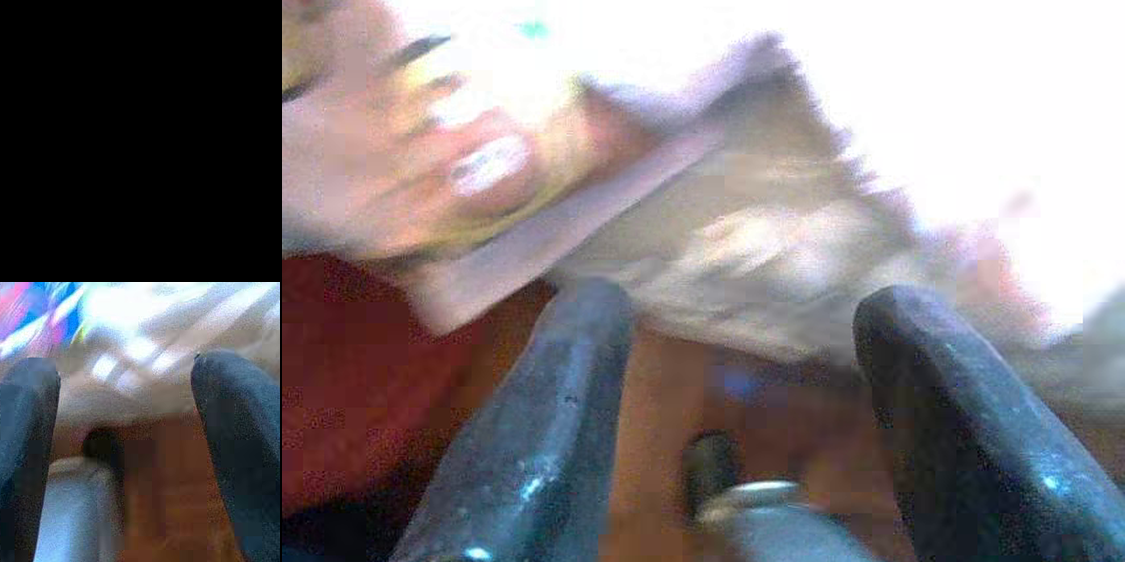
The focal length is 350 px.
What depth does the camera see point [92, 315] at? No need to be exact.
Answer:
231 millimeters
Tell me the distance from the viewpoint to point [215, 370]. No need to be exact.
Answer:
87 millimeters
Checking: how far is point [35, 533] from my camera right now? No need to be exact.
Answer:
74 millimeters
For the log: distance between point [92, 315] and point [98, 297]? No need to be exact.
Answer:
13 millimeters
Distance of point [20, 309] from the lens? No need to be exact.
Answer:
225 millimeters
